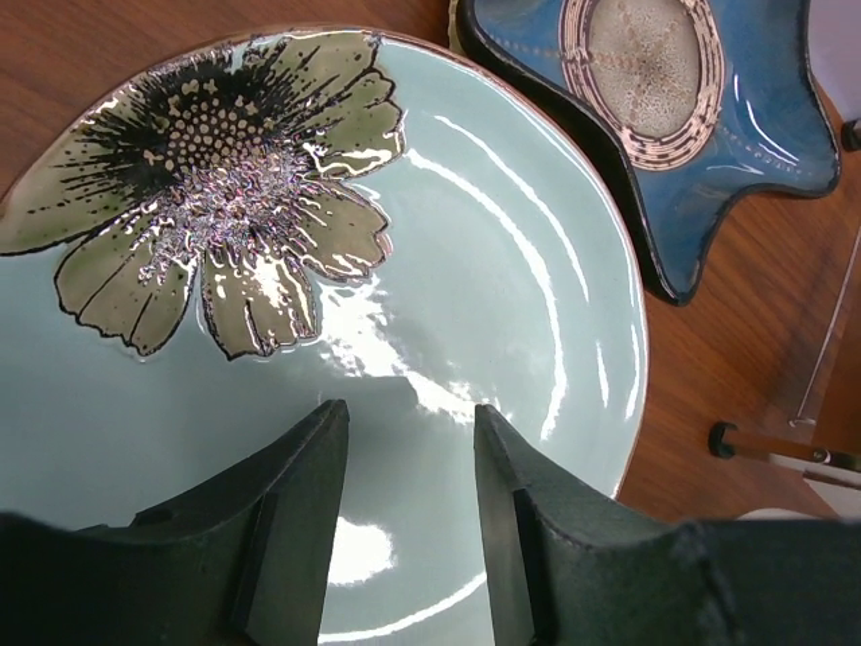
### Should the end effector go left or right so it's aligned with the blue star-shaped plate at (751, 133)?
right

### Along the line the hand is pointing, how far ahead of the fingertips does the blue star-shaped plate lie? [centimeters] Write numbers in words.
seventeen centimetres

